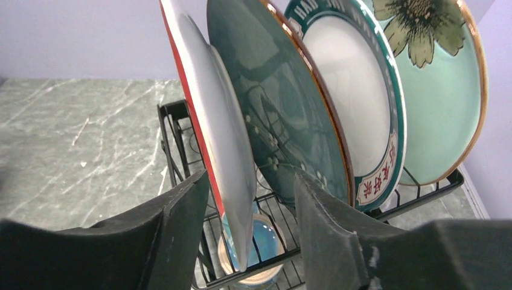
For the flower located at <427, 20>, the stationary target, which direction must the dish rack located at <269, 203> be moved horizontally in the image? -> right
Compared with the dish rack located at <269, 203>, is the flower located at <427, 20> closer to the camera or farther from it? -> closer
Picture-wise, does getting the dish rack located at <269, 203> to the flower located at <427, 20> require moving it down or up? -> up
